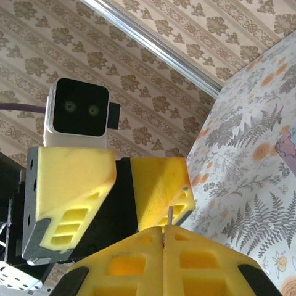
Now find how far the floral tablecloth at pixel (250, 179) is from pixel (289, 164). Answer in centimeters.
18.1 cm.

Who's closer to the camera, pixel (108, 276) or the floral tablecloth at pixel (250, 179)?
Pixel (108, 276).

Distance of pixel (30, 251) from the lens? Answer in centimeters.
12.0 cm.

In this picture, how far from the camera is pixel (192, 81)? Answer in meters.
0.929 m.

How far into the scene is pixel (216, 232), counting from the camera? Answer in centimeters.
41.9 cm.

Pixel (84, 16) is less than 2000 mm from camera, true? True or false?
True.

